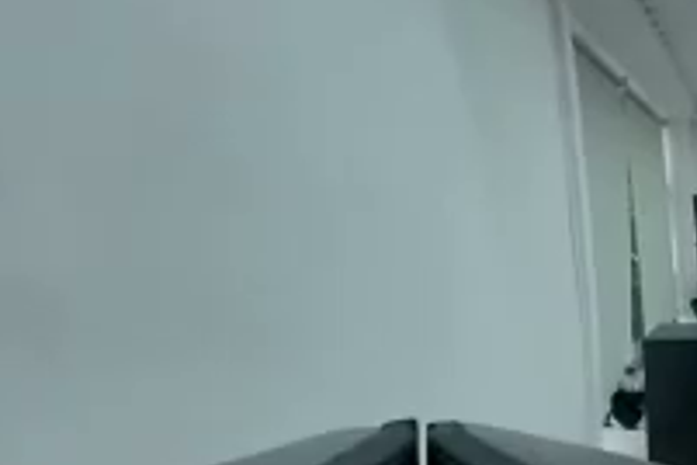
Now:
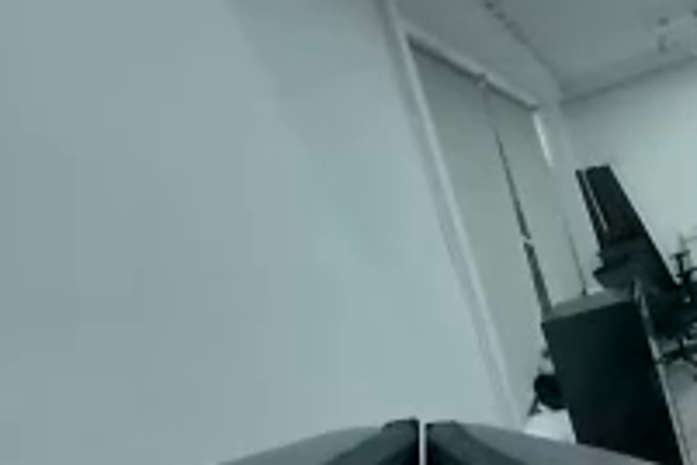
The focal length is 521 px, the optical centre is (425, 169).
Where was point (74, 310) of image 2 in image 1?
[262, 238]
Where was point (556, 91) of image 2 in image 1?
[690, 110]
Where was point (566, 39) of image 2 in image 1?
out of view
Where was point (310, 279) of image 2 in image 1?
[458, 250]
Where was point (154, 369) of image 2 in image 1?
[318, 307]
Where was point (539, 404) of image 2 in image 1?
[612, 418]
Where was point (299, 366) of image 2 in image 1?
[435, 331]
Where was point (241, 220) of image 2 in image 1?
[411, 182]
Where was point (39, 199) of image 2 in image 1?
[249, 127]
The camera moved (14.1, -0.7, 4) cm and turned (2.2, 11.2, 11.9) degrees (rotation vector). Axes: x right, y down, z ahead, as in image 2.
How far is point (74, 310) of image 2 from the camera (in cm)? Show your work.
Match in image 1: (262, 238)
Lens distortion: too large to triangulate
Depth by eye ≈ 63.3 cm
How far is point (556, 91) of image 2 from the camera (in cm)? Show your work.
Match in image 1: (690, 110)
Lens distortion: too large to triangulate
Depth by eye ≈ 523.5 cm
